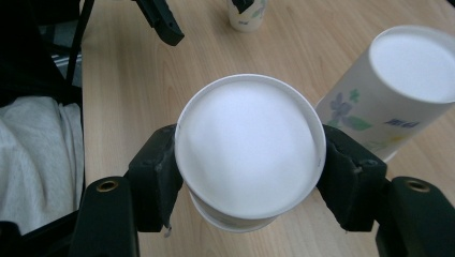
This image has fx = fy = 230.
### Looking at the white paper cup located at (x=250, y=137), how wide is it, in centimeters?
~5.4 centimeters

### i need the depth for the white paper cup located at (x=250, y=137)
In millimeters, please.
~91 millimeters

